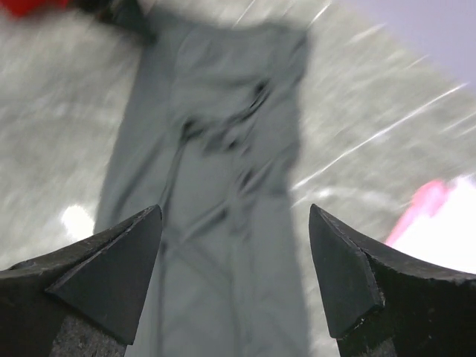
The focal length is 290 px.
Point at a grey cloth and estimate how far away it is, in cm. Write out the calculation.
Pixel: (207, 149)
Edge pixels: (105, 182), (286, 181)
Span in the image = sqrt((286 - 105)^2 + (182 - 181)^2) = 181 px
Actual span: about 23.8 cm
Distance from the camera = focal length * actual span / span in the image = 290 * 23.8 / 181 = 38.1 cm
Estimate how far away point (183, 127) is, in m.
0.406
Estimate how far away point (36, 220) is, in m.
0.367
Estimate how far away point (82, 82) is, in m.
0.425
